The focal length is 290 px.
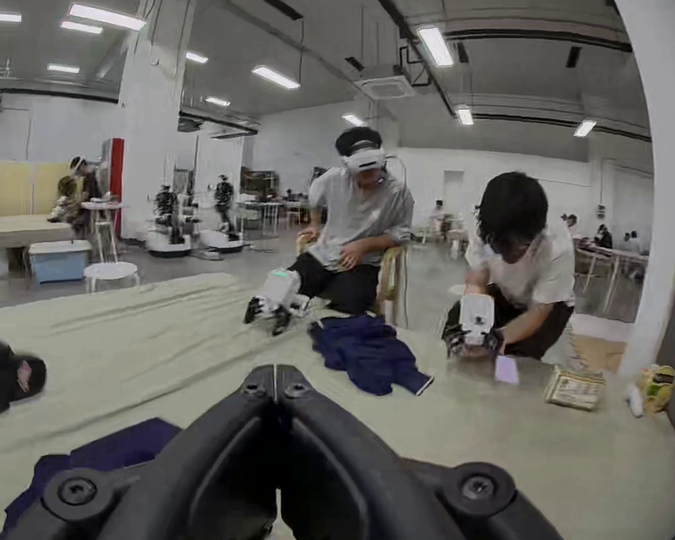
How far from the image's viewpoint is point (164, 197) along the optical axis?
3.24 meters

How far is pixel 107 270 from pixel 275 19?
22.763 ft

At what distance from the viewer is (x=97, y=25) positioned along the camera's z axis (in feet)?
10.39

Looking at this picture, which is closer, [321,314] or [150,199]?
[321,314]

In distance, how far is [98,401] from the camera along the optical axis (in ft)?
1.29

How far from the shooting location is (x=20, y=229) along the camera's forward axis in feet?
5.30

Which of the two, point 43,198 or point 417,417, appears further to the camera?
point 43,198

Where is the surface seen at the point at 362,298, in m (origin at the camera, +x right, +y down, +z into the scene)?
(0.112, 0.125, 1.277)

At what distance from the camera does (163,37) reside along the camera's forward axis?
2.99 metres

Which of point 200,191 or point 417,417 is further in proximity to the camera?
point 200,191

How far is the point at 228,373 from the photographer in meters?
0.61

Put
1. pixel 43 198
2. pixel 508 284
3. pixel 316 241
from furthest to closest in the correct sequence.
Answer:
pixel 43 198 > pixel 316 241 > pixel 508 284

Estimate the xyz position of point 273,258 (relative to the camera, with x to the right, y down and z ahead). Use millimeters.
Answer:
(-893, -153, 3996)

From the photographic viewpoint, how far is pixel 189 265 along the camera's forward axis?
10.190 feet

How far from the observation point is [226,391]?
0.55 meters

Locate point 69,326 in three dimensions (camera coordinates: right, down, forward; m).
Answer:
(-0.763, 0.194, 0.587)

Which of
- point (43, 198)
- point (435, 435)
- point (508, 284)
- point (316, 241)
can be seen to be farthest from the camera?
point (43, 198)

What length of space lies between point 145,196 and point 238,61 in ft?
19.18

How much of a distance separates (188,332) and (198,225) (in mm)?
3620

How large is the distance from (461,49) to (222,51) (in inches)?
254.57

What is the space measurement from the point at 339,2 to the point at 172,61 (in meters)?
3.75

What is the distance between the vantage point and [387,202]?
1.35m

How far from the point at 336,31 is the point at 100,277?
24.378 ft
